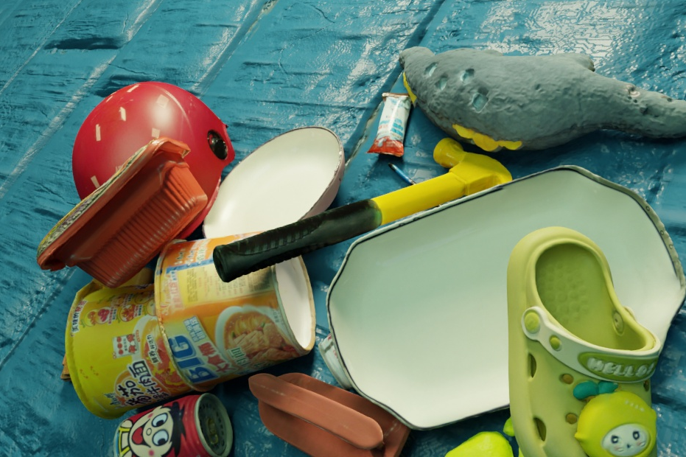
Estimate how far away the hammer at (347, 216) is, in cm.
61.1
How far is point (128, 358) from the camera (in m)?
0.633
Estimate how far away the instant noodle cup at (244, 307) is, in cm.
64.9
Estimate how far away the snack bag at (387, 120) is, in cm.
77.8
